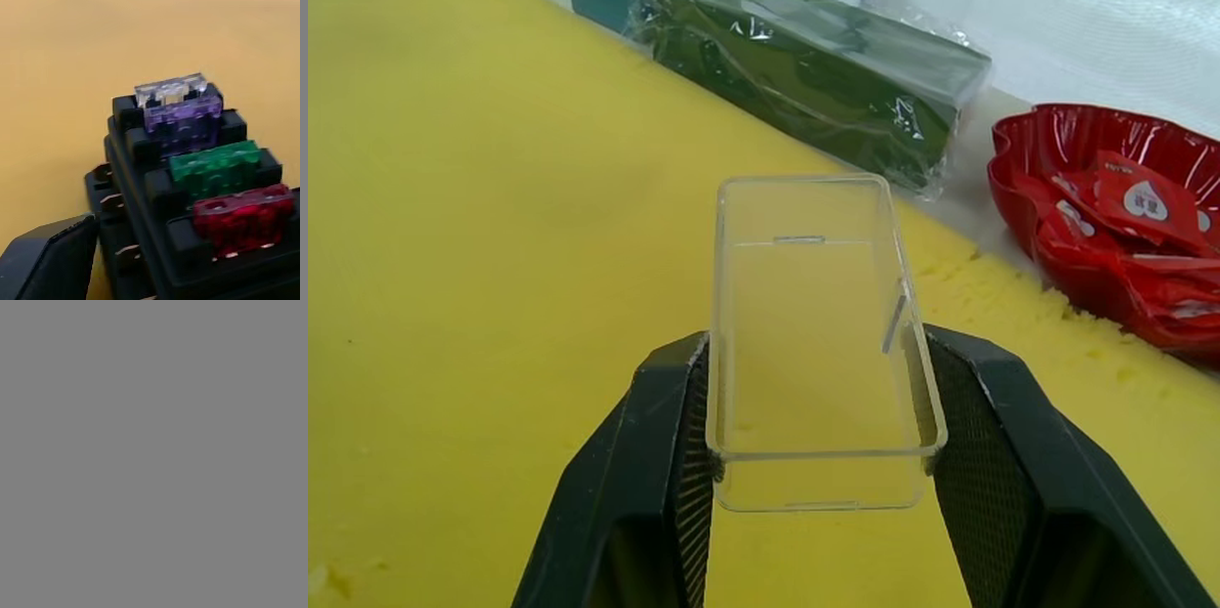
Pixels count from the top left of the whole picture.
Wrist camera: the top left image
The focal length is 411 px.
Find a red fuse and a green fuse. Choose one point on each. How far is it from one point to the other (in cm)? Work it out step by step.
Red fuse: at (242, 218), depth ≈ 8.4 cm
Green fuse: at (215, 168), depth ≈ 9.1 cm
Difference across the image ≈ 1.2 cm
Depth difference = 9.1 − 8.4 = 0.7 cm
Straight-line distance = √(difference across the image² + depth difference²) = √(1.2² + 0.7²) = 1.4 cm
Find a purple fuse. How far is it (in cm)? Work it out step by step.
Pixel: (183, 120)
Opposite edges: (148, 133), (219, 119)
Apparent span = √((219 − 148)² + (133 − 119)²) = 72 px
Actual span ≈ 1.9 cm
Distance from the camera = focal length × actual span / apparent span = 411 × 1.9 / 72 = 10.8 cm
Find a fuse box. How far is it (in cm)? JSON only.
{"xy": [209, 258], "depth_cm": 8.5}
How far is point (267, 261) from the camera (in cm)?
8.8
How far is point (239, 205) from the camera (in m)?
0.085
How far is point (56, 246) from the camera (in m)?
0.085
